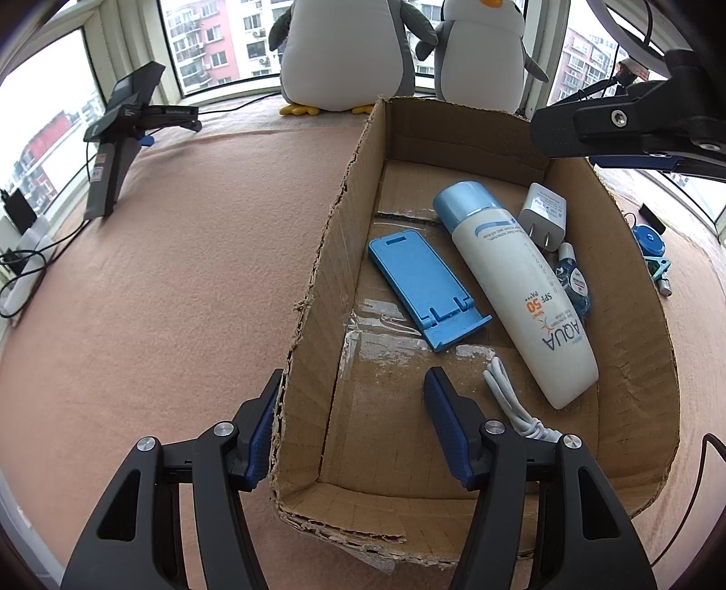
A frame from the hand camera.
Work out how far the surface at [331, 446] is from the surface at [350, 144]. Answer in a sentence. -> The direct distance between the surface at [331, 446] and the surface at [350, 144] works out to 25.9cm.
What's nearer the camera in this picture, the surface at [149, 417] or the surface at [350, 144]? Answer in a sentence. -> Looking at the surface at [149, 417] and the surface at [350, 144], what sits nearer the lens is the surface at [149, 417].
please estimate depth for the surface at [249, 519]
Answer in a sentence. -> The image puts the surface at [249, 519] at a depth of 9.6cm.
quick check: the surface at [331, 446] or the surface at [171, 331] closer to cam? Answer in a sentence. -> For the surface at [331, 446] versus the surface at [171, 331], closer to the camera is the surface at [331, 446].
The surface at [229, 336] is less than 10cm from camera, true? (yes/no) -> no
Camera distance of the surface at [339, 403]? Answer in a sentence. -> In this image, the depth of the surface at [339, 403] is roughly 12.1cm.
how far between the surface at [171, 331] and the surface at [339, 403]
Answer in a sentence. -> The straight-line distance between the surface at [171, 331] and the surface at [339, 403] is 11.6cm.
